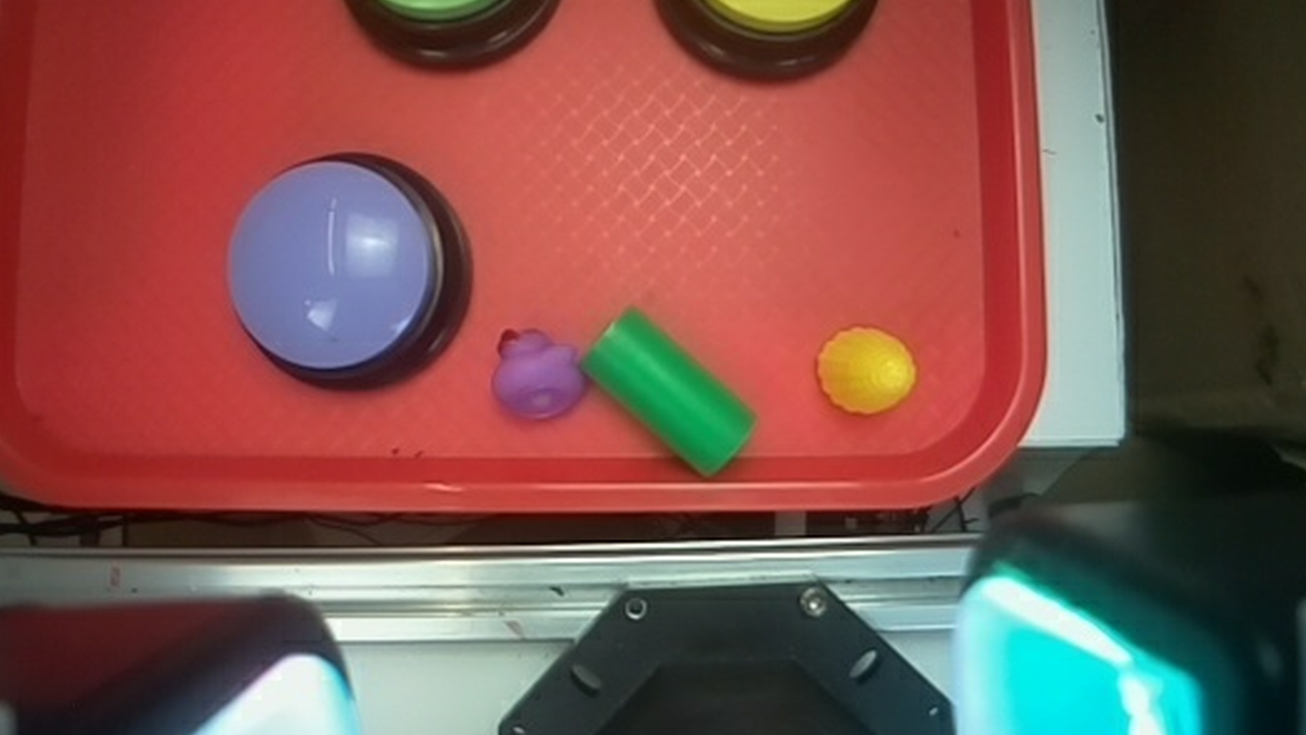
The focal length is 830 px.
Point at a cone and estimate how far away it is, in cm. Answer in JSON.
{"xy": [866, 369], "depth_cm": 29.1}
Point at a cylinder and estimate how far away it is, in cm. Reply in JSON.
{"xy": [674, 392], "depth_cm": 28.1}
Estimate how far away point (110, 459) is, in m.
0.301
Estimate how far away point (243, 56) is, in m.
0.312
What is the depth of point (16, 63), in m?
0.307
